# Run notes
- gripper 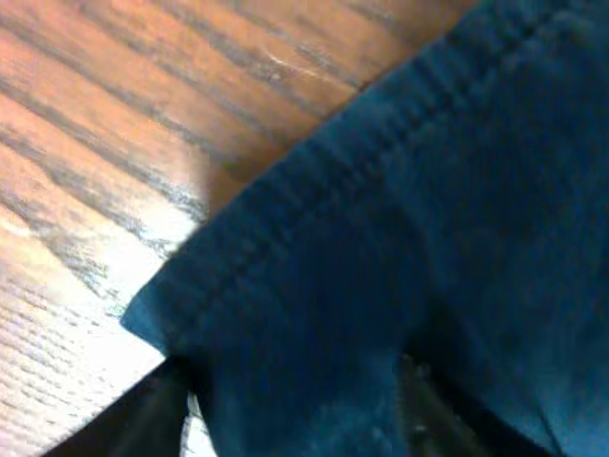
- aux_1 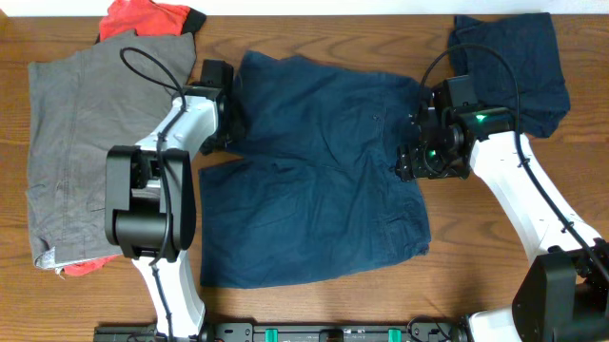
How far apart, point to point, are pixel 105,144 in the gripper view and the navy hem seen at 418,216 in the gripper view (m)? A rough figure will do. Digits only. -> 0.07
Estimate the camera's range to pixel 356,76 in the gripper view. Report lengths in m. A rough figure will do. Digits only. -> 0.08
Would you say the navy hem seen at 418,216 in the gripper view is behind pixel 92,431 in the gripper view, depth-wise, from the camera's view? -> Yes
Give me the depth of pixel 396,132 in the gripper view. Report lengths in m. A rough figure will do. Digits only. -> 0.08
